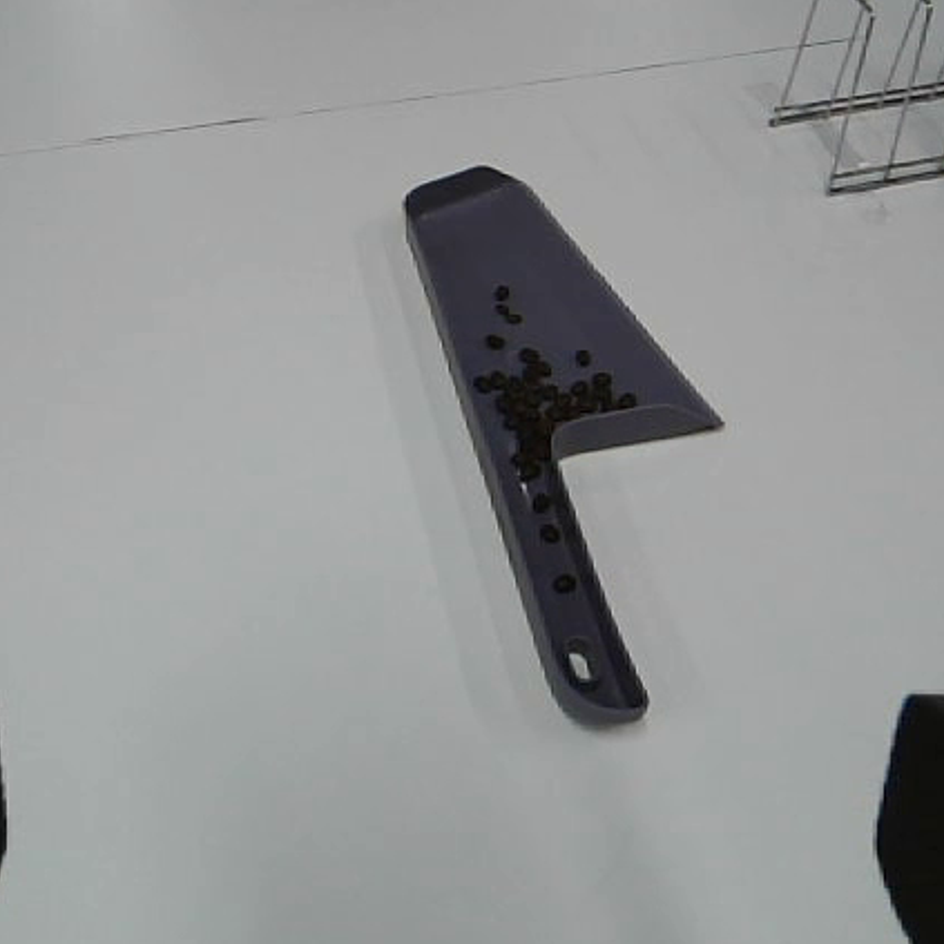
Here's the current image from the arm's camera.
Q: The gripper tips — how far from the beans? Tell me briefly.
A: Measured at the fingertips, my distance to the beans is 384 millimetres.
